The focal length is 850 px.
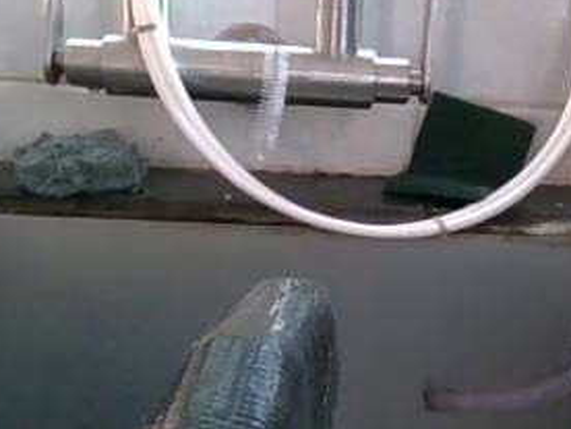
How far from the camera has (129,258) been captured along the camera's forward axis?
0.425 m

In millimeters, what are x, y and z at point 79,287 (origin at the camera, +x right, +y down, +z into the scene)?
(-101, 37, 430)

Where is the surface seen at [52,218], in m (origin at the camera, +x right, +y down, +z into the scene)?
(-0.111, 0.003, 0.421)

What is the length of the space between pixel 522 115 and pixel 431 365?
5.88 inches

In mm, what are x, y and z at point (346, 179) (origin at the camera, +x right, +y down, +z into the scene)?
(35, -19, 463)

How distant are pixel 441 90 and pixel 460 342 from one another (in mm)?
141

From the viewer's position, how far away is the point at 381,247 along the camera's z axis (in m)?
0.418

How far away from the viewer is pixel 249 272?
42.4 centimetres

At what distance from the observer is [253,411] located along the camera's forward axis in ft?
0.223

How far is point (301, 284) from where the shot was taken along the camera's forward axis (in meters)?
0.097

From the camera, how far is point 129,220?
1.379 feet

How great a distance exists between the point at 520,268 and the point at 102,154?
0.722 feet

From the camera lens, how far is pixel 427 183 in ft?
1.449

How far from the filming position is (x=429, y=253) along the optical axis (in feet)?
1.370

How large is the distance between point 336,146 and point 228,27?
0.084 m

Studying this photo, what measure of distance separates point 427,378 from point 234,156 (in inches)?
6.06

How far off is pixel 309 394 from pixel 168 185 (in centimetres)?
37.3

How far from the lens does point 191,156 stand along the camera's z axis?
1.532 feet
